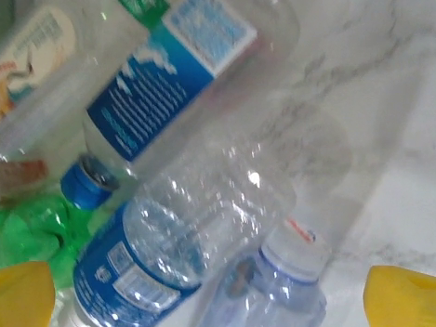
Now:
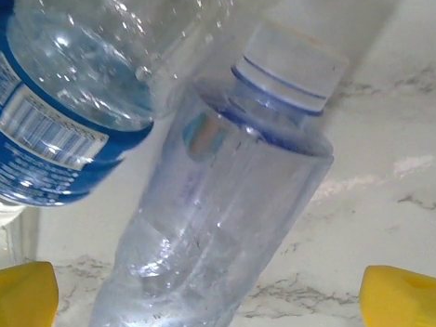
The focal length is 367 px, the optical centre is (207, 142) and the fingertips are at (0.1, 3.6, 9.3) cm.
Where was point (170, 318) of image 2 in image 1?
out of view
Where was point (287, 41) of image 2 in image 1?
[292, 241]
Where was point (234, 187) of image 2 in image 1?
out of view
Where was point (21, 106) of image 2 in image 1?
[132, 275]
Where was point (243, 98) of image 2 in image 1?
[265, 271]
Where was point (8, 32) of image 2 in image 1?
[126, 229]
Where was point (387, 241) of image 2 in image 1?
out of view
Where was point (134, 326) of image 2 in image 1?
out of view
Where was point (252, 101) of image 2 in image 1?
[271, 274]
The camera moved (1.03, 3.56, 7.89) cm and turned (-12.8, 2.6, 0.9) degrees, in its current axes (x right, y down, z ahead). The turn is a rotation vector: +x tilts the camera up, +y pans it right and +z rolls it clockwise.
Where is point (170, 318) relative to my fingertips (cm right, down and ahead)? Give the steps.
Match in image 1: out of view, so can't triangulate
Estimated depth ≈ 13.9 cm
Right of the camera = (x − centre x) × depth / focal length = (170 − 207) × 13.9 / 367 = -1.4 cm
Down from the camera = (y − centre y) × depth / focal length = (318 − 142) × 13.9 / 367 = 6.7 cm
Offset = (right, down, depth) − fingertips = (-1.4, 6.7, 13.9) − (0.1, 3.6, 9.3) = (-1.5, 3.1, 4.6) cm
Would closing now pinch that exact spot? no
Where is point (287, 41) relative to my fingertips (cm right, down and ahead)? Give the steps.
Match in image 1: (292, 241)
Lens distortion: small
Without the rotation = (292, 241) rotated by (12.8, -2.6, -0.9) degrees = (273, 155)
Shift in y = 155 − 41 = 114 px
Pixels from centre = 155 − 142 = 13 px
Depth = (focal length × move down − pixels from centre × move ahead) / shift = (367 × 3.56 − 13 × 7.89) / 114 = (1306.52 − 102.57) / 114 = 1203.95 / 114 = 10.6 cm
Right of the camera = (x − centre x) × depth / focal length = (287 − 207) × 10.6 / 367 = 2.3 cm
Down from the camera = (y − centre y) × depth / focal length = (41 − 142) × 10.6 / 367 = -2.9 cm
Offset = (right, down, depth) − fingertips = (2.3, -2.9, 10.6) − (0.1, 3.6, 9.3) = (2.2, -6.5, 1.3) cm
Would closing now pinch that exact spot? no
